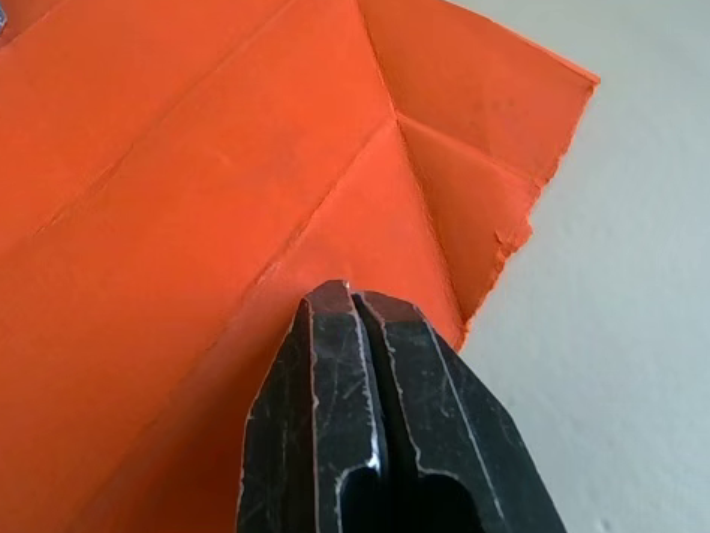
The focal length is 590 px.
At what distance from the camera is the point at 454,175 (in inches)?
4.73

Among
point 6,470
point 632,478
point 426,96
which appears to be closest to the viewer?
point 6,470

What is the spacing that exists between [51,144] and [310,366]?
0.234ft

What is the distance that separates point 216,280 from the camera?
101 mm

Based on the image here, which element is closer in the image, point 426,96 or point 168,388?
point 168,388

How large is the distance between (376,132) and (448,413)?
0.071m

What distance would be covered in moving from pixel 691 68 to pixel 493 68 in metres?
0.059

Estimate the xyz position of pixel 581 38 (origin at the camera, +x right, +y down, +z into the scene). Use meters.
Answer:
(0.058, -0.059, 0.150)

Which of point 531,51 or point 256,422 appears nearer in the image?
point 256,422

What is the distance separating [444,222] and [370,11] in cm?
5.8

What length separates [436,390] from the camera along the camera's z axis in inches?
2.70

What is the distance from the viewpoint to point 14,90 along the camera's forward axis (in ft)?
0.351

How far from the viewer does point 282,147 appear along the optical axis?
11.5cm

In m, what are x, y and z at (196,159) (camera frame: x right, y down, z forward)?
(-0.031, -0.021, 0.110)

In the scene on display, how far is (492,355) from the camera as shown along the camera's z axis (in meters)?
0.108

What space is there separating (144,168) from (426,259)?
5.6 cm

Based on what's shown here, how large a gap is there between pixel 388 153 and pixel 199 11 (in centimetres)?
5.4

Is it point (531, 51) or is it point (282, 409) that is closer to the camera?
point (282, 409)

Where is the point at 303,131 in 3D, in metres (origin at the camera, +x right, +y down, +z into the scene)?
(-0.011, -0.028, 0.118)

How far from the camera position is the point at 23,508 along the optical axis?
0.261 feet

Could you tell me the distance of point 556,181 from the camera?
12.7cm

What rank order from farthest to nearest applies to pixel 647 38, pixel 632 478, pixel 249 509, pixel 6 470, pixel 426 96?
1. pixel 647 38
2. pixel 426 96
3. pixel 632 478
4. pixel 6 470
5. pixel 249 509

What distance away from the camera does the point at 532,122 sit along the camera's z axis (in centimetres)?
13.1
